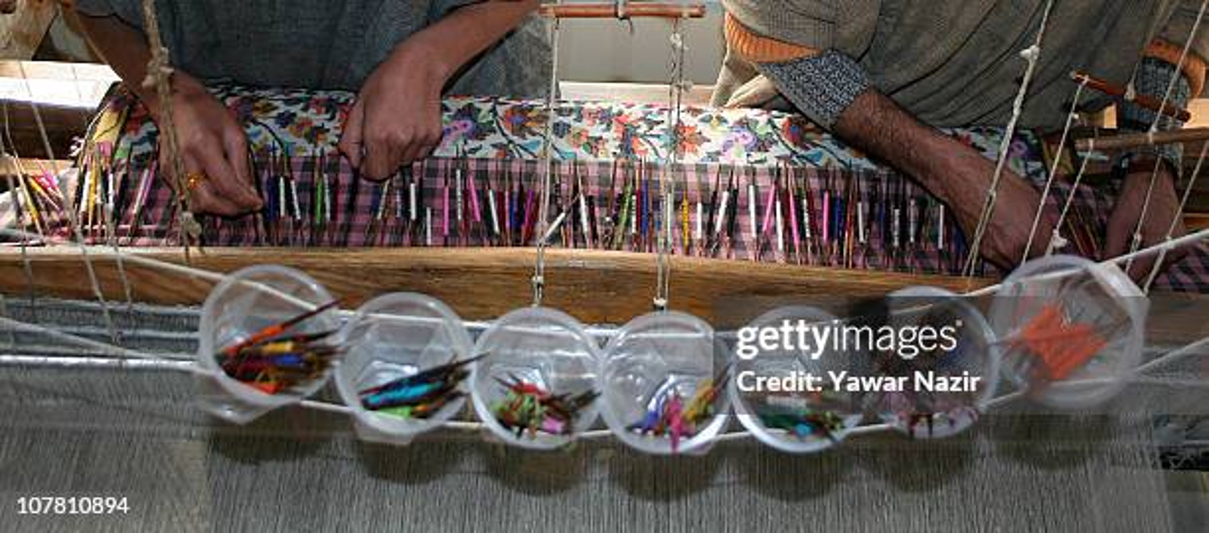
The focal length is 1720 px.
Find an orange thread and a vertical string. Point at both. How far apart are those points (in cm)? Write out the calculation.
Orange thread: at (1059, 342), depth ~ 116.3 cm
Vertical string: at (546, 156), depth ~ 135.4 cm
Difference across the image ~ 37.9 cm
Depth difference = 135.4 - 116.3 = 19.1 cm
Distance = sqrt(difference across the image**2 + depth difference**2) = sqrt(37.9**2 + 19.1**2) = 42.4 cm
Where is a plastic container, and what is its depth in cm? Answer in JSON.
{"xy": [247, 318], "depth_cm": 116.7}
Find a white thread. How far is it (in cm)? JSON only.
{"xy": [1053, 170], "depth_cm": 130.5}
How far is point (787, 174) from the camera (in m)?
1.659
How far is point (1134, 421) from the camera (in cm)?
130.7
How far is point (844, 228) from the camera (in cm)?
162.6
